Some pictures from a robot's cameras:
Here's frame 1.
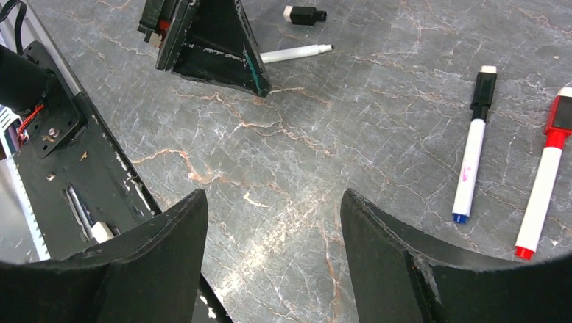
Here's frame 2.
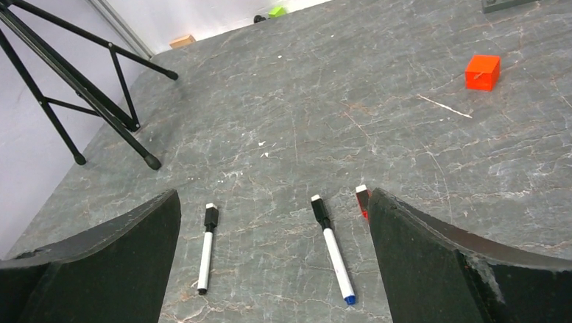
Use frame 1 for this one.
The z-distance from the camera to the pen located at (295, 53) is 29.4 cm.
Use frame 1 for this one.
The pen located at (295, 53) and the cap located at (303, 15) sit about 3.6 cm from each other.
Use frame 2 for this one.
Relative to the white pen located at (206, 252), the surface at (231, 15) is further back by 37.3 cm.
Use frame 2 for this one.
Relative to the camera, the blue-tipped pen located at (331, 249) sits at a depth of 29.8 cm.
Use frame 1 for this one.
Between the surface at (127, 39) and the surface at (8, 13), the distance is 28.3 cm.
